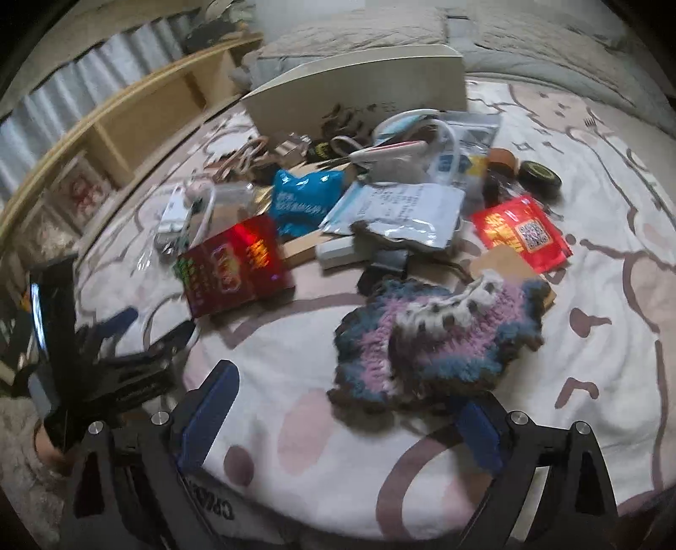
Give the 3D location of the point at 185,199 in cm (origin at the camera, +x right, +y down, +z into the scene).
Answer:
(-18.8, -11.1, 26.3)

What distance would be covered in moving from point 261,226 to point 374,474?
0.540 ft

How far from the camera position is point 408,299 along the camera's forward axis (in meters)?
0.131

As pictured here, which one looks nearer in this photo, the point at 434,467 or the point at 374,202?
the point at 434,467

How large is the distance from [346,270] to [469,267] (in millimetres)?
87

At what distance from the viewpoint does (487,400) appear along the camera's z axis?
0.261 feet

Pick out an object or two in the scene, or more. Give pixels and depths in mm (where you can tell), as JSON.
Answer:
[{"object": "bedspread", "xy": [592, 381]}, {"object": "red carton", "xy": [237, 267], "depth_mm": 174}, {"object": "paper-labelled pouch", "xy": [397, 212], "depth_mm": 172}]

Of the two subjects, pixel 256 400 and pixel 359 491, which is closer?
pixel 359 491

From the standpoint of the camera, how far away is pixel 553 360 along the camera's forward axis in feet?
0.349

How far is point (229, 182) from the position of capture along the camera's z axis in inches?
10.41

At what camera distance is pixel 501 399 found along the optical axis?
0.107 meters

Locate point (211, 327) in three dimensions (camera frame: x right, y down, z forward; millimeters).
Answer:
(-102, 29, 190)

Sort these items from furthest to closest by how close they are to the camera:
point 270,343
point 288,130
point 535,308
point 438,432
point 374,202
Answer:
1. point 288,130
2. point 374,202
3. point 270,343
4. point 438,432
5. point 535,308

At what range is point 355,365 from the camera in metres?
0.118

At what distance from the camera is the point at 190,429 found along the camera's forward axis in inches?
2.50

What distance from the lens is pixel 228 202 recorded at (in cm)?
22.4

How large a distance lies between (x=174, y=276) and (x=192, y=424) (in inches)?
9.13

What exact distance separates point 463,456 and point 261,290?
15.7 centimetres
